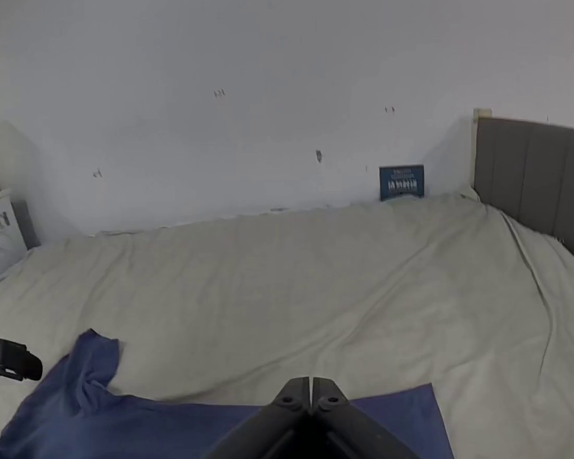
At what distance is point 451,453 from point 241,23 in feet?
4.065

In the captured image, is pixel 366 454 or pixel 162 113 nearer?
pixel 366 454

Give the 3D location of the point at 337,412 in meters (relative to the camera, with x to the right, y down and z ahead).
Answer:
(0.014, 0.055, 0.077)

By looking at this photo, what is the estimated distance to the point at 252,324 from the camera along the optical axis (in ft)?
1.550

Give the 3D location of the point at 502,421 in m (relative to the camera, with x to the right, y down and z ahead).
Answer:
(0.239, 0.215, 0.222)

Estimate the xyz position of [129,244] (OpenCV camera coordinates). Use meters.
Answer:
(-0.545, 0.043, 0.936)

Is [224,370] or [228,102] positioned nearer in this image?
[224,370]

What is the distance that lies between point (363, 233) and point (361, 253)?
0.117 metres

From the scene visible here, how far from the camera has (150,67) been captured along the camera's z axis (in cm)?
97.8

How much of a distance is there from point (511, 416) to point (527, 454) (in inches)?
2.15

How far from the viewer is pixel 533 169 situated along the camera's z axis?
1.832 ft

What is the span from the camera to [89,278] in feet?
2.360

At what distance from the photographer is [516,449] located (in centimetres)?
18.5

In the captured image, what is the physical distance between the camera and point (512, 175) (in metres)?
0.662

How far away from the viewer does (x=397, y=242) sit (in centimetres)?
66.6

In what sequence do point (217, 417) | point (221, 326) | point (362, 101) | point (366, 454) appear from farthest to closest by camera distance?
point (362, 101)
point (221, 326)
point (217, 417)
point (366, 454)

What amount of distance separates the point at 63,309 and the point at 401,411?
0.750 metres

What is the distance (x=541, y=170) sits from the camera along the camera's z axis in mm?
527

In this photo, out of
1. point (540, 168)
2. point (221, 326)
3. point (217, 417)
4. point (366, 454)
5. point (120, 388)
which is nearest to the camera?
point (366, 454)

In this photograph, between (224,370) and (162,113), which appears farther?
(162,113)

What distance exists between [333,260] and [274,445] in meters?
0.584

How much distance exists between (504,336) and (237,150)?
3.286 feet

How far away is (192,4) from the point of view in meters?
0.877
